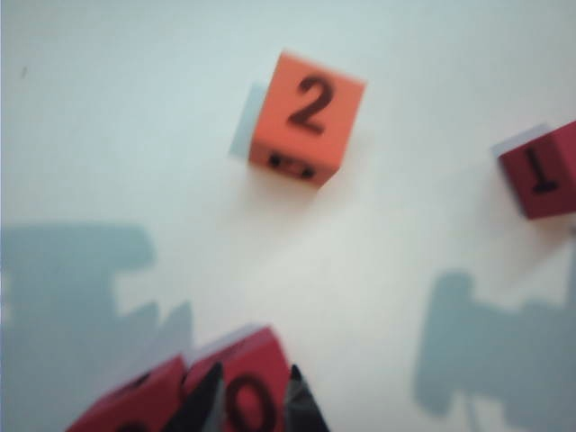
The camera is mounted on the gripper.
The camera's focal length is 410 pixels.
**Is the orange block near <302, 130> within 3.3 centimetres of the gripper's line of approach? Return JSON.**
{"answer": true}

**Going 5 centimetres along the direction the fingers point: short of the pinkish-red block near <256, 373> still? Return JSON.**
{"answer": true}

**To grab the red block near <541, 166>, do I steer left or right? Return JSON.**
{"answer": "right"}

**What's the along-axis gap between the gripper tips and the orange block near <302, 130>? Measure in centimeters. Return JSON.**
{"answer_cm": 15.2}

